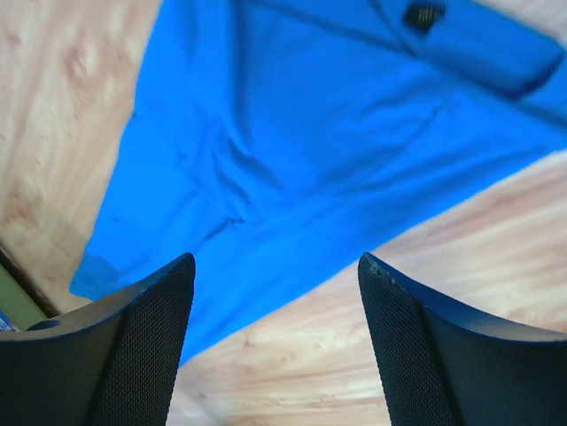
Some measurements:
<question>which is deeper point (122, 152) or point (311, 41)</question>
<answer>point (122, 152)</answer>
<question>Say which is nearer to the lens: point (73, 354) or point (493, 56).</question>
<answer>point (73, 354)</answer>
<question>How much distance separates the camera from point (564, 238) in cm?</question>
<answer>22.6</answer>
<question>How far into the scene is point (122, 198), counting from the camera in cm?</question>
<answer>37.9</answer>
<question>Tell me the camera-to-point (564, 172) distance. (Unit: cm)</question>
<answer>20.4</answer>
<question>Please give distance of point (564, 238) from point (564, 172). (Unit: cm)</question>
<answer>5.0</answer>
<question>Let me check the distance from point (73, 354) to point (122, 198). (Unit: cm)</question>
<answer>34.9</answer>
